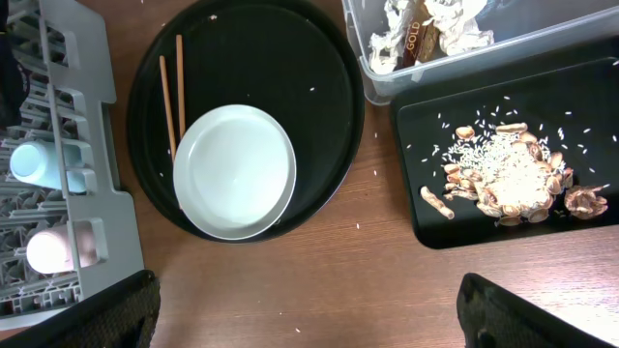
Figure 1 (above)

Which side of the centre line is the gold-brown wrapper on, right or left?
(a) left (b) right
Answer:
(b)
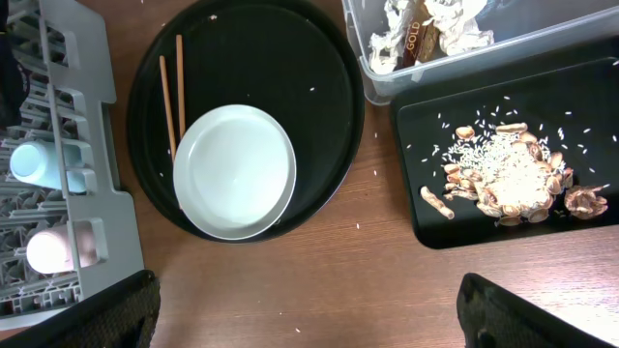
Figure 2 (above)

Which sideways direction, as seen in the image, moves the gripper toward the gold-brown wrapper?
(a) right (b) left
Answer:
(a)
